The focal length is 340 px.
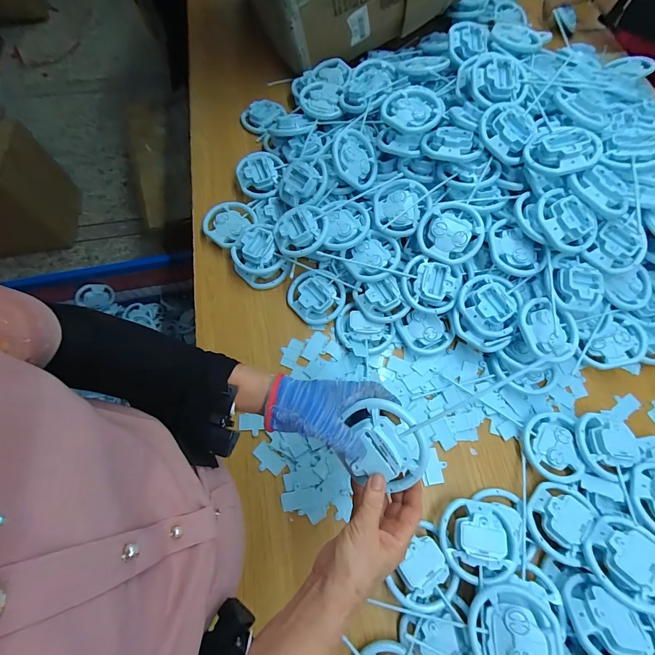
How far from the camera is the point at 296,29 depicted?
748 mm

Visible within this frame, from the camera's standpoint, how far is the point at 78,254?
5.413ft

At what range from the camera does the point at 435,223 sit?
57.7 centimetres

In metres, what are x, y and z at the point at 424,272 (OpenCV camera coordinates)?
(0.165, -0.094, 0.573)

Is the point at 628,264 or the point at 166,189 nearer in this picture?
the point at 628,264

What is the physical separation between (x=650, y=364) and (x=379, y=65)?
2.669 feet

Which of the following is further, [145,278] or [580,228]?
[145,278]

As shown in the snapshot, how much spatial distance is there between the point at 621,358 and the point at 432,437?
1.202 ft

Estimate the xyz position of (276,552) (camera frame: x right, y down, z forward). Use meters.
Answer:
(-0.074, 0.331, 0.495)

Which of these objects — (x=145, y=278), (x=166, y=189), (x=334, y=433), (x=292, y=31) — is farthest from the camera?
(x=166, y=189)

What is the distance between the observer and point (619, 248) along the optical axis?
0.54 m

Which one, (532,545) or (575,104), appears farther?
(575,104)

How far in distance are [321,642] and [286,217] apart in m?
0.58

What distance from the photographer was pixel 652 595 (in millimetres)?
416

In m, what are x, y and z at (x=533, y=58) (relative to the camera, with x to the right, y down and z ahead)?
(0.433, -0.564, 0.708)

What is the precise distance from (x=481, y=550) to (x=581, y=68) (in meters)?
0.95

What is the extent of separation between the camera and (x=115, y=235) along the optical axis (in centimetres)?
167.0

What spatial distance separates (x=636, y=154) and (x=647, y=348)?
0.33m

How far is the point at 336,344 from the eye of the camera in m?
0.61

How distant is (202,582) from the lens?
322 millimetres

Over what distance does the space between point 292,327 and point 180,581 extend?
0.41m

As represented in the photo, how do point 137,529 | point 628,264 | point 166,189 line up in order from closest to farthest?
1. point 137,529
2. point 628,264
3. point 166,189

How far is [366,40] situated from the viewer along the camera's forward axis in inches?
34.14
